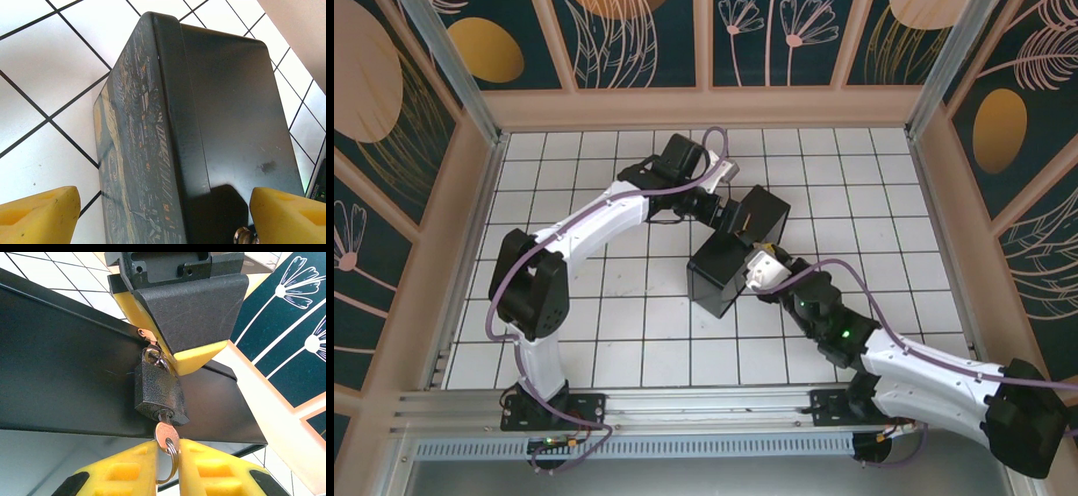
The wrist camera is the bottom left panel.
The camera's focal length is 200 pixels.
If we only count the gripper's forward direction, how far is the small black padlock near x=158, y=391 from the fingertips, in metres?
0.024
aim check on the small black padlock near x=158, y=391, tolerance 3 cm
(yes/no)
yes
